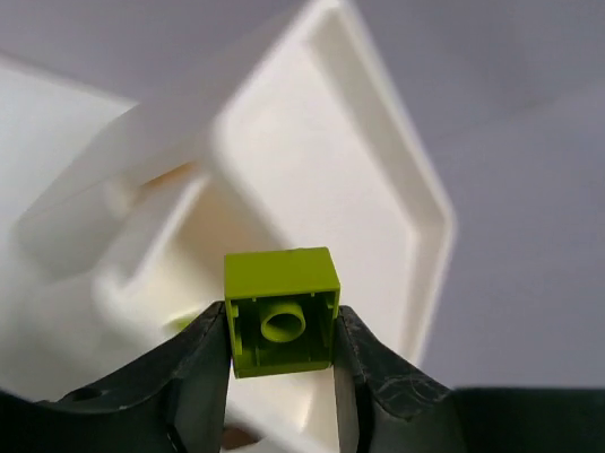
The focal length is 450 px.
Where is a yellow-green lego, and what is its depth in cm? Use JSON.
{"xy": [281, 293], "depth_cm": 12.4}
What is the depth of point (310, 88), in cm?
32.2
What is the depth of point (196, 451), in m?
0.094
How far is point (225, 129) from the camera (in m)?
0.248
